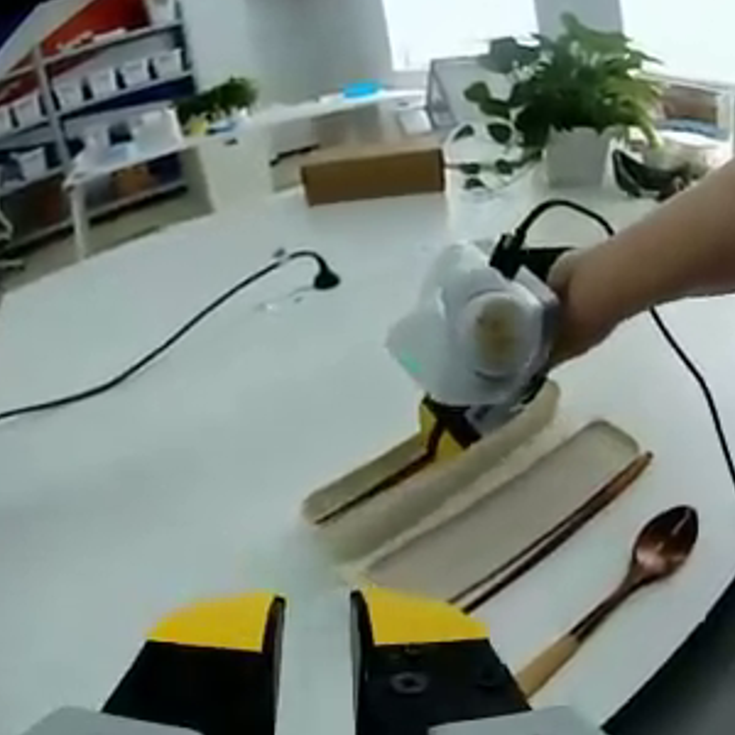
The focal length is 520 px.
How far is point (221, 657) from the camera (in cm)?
7.8
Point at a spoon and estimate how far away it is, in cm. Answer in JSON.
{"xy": [665, 542], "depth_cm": 27.5}
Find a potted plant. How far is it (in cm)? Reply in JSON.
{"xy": [579, 96], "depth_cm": 84.2}
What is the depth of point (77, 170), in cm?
303.4
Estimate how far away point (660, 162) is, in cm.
90.0
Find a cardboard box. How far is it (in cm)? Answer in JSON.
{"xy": [398, 165], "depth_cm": 102.1}
